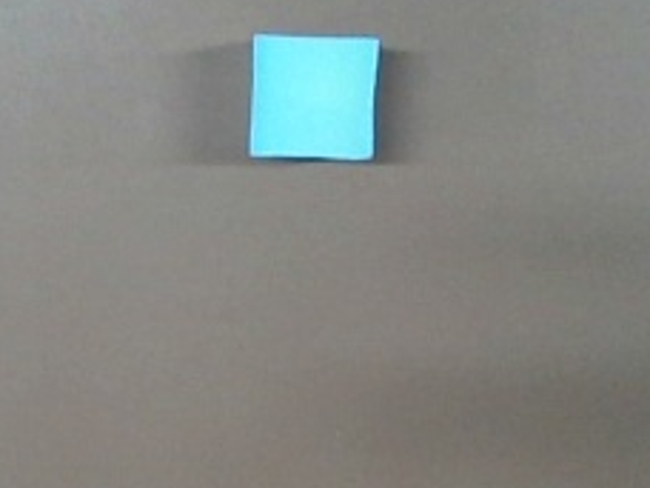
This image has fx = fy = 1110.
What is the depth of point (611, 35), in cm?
58.5
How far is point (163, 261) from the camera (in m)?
0.617
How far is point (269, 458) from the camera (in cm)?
63.2
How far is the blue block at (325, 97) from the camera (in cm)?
54.1
